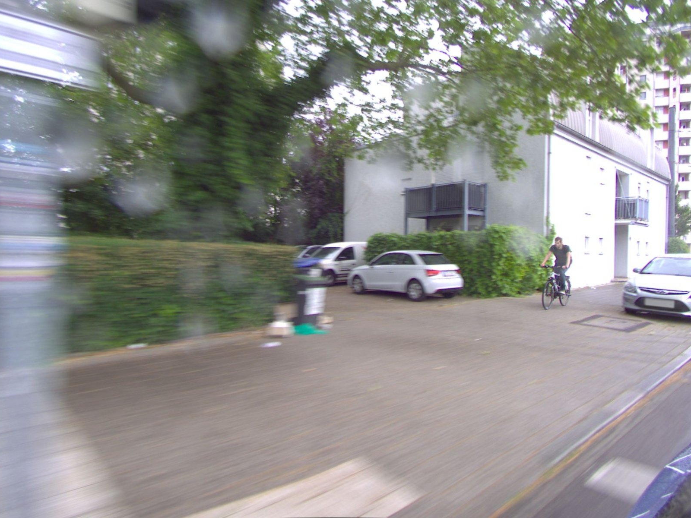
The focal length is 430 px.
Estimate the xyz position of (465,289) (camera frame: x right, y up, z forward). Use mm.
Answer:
(3782, -936, 13611)

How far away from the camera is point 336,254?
1743 centimetres

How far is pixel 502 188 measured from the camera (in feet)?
52.8

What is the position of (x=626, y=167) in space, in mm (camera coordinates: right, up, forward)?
(13280, 4183, 20588)

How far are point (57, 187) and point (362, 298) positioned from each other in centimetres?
1224

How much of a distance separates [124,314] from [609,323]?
345 inches

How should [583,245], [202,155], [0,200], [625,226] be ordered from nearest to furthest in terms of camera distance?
1. [202,155]
2. [0,200]
3. [583,245]
4. [625,226]

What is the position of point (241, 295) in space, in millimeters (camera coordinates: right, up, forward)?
(-1714, -589, 7045)

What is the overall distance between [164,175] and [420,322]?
18.3 feet

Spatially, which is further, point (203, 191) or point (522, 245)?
point (522, 245)

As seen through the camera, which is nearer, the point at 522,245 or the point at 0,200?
the point at 522,245

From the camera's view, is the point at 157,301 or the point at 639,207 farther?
the point at 639,207

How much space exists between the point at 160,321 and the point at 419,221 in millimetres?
14318

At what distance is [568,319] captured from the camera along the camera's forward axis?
9.29 metres

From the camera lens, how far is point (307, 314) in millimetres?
7243

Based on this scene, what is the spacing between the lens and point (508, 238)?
1292 cm

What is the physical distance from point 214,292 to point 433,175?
1367 centimetres

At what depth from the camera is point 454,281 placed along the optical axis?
40.2 feet

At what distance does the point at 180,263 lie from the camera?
246 inches

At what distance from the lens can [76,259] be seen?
5.34 meters

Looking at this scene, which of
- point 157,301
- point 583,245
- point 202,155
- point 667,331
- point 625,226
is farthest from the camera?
point 625,226

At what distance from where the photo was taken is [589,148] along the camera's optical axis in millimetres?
17365

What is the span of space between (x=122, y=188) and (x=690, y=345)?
2156 cm
